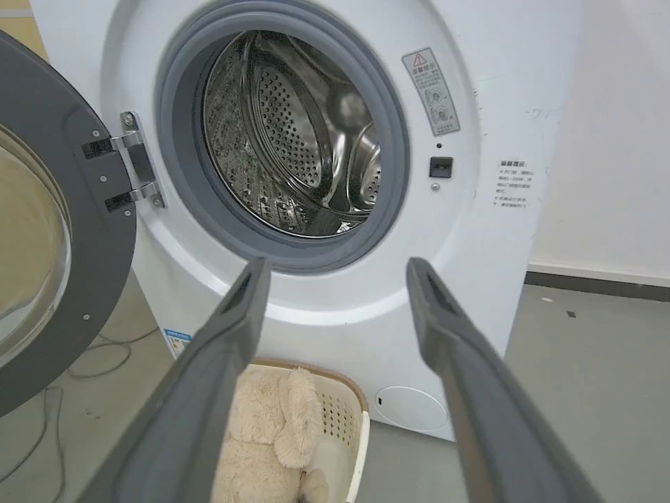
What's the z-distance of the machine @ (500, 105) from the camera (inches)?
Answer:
11.6 inches
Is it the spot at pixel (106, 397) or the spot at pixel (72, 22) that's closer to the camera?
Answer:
the spot at pixel (72, 22)
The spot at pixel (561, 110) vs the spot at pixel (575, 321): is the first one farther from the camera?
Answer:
no
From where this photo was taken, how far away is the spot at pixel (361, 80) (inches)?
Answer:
13.1 inches
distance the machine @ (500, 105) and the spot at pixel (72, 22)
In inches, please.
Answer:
19.4 inches
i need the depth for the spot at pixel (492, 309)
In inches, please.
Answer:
15.8 inches
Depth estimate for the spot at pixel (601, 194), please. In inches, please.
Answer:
29.2 inches
